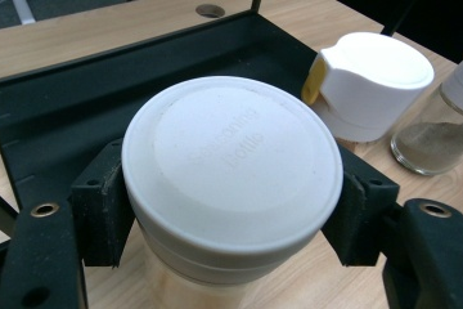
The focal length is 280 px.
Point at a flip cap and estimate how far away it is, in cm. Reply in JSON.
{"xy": [374, 83], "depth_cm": 15.8}
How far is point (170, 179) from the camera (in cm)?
7.0
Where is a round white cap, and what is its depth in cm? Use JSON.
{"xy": [232, 165], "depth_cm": 7.3}
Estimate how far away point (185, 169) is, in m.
0.072
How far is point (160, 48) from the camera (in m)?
0.366
